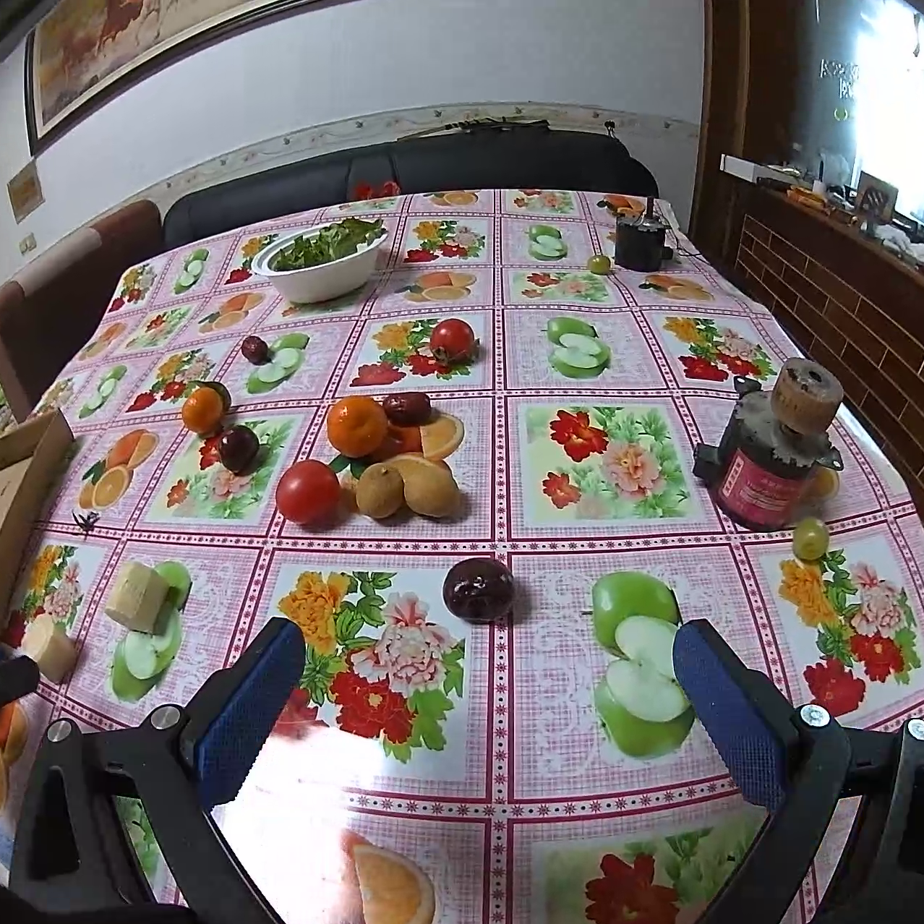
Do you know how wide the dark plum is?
2.9cm wide.

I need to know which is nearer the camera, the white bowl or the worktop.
The worktop, it seems.

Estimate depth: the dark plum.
It's about 17.3cm away.

